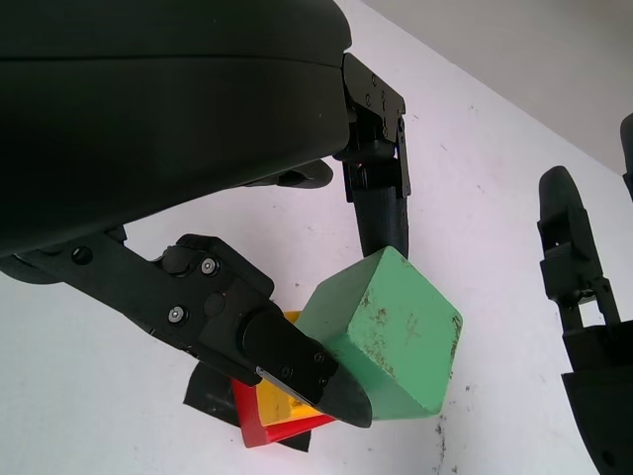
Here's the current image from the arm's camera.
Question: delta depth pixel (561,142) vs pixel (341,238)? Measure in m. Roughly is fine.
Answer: about 0.25 meters

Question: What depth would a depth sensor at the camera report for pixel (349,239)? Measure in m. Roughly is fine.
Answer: about 0.34 meters

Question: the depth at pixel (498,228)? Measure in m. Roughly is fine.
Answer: about 0.43 meters

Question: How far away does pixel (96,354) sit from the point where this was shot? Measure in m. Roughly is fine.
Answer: about 0.22 meters

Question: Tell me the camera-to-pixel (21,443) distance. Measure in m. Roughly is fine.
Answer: about 0.19 meters

